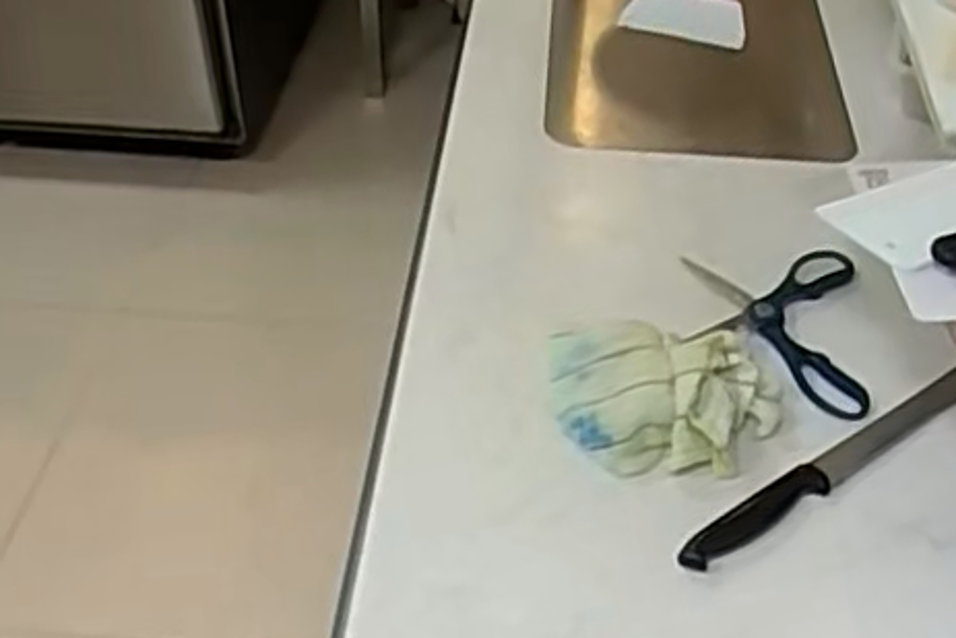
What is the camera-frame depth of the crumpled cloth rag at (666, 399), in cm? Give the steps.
Edges: (551, 399), (782, 399)
True span across the view ≈ 16.5 cm
Apparent span = 782 − 551 = 231 px
Focal length ≈ 1190 px
Depth = focal length × true span / apparent span = 1190 × 16.5 / 231 = 85.0 cm
